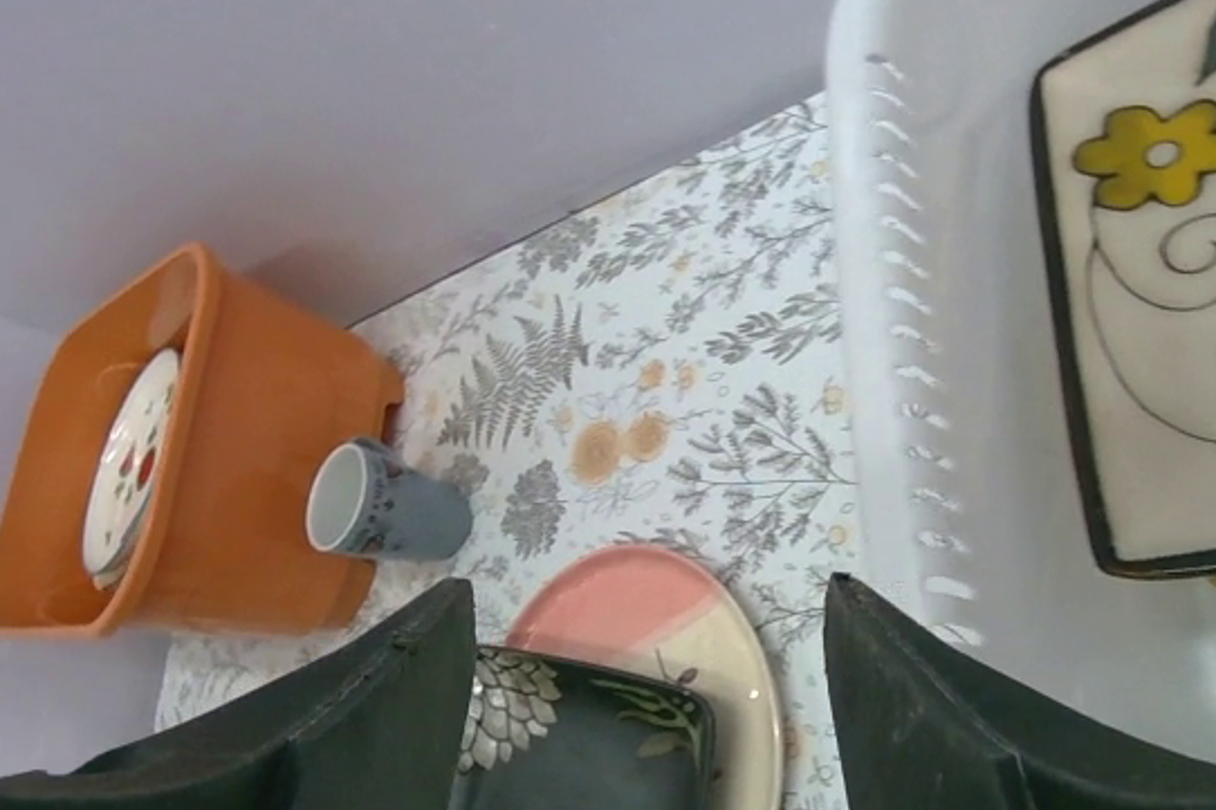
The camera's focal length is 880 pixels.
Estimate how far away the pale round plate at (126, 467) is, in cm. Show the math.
Actual span ≈ 20.9 cm
Edge pixels: (98, 584), (155, 355)
Span in the image = √((155 − 98)² + (584 − 355)²) = 236 px
Depth = focal length × actual span / span in the image = 880 × 20.9 / 236 = 77.9 cm
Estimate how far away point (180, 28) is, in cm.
47.3
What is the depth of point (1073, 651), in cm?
25.3
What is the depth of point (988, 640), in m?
0.218
